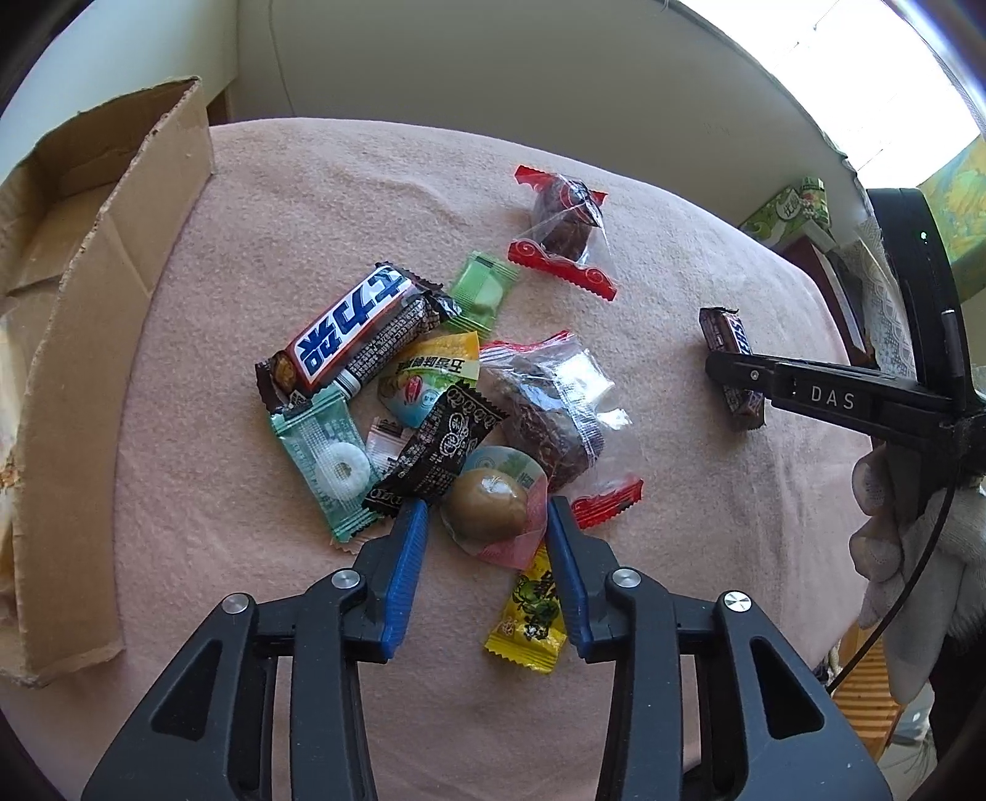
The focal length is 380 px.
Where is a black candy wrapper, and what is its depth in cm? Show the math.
Pixel: (460, 418)
Edge pixels: (386, 514), (482, 395)
Span in pixels = sqrt((482 - 386)**2 + (514 - 395)**2) = 153 px
Physical span ~ 5.0 cm
Depth = focal length * physical span / span in pixels = 380 * 5.0 / 153 = 12.4 cm
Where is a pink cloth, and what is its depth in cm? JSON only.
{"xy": [302, 204], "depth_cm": 15.2}
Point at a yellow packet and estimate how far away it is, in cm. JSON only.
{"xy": [529, 635], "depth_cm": 11.0}
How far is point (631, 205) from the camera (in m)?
0.232
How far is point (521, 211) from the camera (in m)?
0.192
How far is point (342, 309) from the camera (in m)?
0.124
